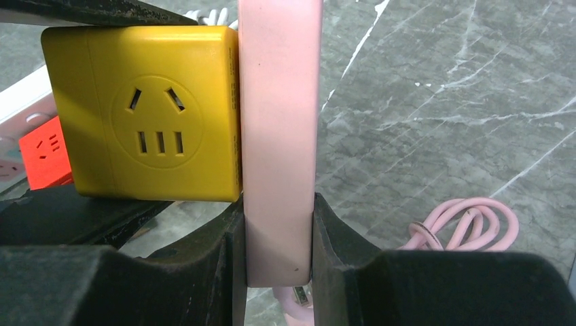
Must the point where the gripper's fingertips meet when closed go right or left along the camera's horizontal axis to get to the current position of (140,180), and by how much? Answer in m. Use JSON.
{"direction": "left", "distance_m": 0.048}

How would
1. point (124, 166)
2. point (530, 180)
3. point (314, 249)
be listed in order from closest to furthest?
point (314, 249), point (124, 166), point (530, 180)

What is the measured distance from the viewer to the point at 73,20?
3.08 inches

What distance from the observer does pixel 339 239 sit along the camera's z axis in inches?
3.38

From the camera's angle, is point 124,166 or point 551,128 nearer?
point 124,166

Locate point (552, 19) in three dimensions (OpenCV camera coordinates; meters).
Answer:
(0.252, -0.138, 0.284)

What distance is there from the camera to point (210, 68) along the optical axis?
0.09m

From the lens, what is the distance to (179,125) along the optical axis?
9.6cm

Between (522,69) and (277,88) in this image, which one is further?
(522,69)

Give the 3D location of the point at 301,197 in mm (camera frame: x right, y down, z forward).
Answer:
(3, 13, 110)

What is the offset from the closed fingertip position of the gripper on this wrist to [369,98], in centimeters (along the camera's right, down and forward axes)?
(8.2, -8.2, 14.7)

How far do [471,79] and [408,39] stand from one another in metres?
0.07

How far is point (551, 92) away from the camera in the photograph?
27.5 cm

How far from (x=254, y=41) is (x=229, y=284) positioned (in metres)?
0.07

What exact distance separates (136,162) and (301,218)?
0.204 ft

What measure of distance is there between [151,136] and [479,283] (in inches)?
3.81

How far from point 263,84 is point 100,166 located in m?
0.06

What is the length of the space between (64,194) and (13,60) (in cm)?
37.4

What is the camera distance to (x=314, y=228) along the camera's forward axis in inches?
4.20

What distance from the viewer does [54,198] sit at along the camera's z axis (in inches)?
4.35

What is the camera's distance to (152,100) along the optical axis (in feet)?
0.31

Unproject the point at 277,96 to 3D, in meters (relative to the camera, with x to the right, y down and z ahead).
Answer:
(-0.005, -0.022, 0.099)

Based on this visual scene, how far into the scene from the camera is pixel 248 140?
0.339ft

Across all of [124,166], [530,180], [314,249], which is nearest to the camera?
[314,249]

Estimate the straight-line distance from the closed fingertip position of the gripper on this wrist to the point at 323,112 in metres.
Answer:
0.17

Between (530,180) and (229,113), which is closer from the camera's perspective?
(229,113)

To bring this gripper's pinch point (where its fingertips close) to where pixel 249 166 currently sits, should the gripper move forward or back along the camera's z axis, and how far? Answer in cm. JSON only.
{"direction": "back", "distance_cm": 4.3}
